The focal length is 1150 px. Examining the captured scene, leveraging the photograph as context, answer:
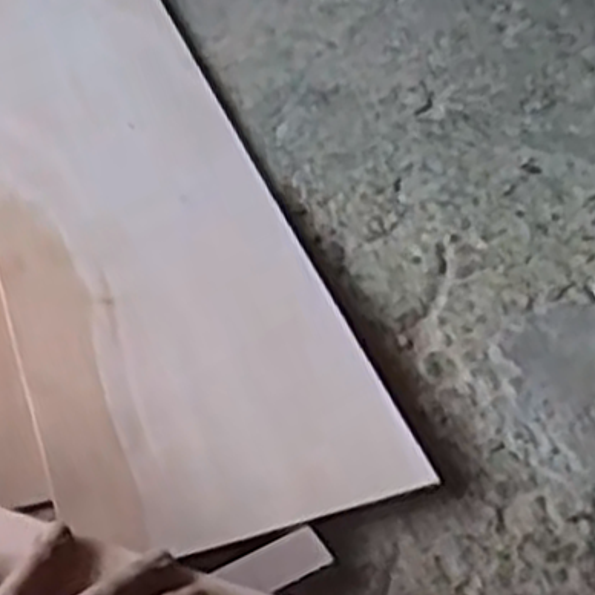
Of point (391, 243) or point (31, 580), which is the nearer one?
point (31, 580)

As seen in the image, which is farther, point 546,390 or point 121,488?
point 546,390

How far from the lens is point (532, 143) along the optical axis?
1.001m

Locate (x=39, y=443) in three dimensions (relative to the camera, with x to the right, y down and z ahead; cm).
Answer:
(-16.5, 9.3, 72.6)

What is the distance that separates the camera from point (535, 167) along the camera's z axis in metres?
0.972

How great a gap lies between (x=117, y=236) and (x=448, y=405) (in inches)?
11.20

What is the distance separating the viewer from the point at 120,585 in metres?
0.529

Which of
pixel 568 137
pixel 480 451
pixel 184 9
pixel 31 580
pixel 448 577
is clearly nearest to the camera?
pixel 31 580

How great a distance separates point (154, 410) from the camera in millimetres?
737

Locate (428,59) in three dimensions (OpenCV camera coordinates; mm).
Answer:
(123, -224, 1100)

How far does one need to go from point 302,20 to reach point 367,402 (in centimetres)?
56.4

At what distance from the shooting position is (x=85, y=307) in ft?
2.698

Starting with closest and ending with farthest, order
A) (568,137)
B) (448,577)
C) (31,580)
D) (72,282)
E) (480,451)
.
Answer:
(31,580) → (448,577) → (480,451) → (72,282) → (568,137)

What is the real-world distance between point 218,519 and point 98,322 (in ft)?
0.656

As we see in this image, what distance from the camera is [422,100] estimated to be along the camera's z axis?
1.048m

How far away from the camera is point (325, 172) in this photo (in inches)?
37.74

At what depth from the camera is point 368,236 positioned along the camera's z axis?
90.5cm

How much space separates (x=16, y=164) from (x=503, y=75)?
0.451 metres

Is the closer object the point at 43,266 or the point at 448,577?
the point at 448,577

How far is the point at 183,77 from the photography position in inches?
39.47

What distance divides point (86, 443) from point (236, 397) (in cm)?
9.9

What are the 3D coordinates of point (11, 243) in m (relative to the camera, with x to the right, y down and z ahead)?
(-0.221, -0.042, 0.884)

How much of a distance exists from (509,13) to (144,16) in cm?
36.5
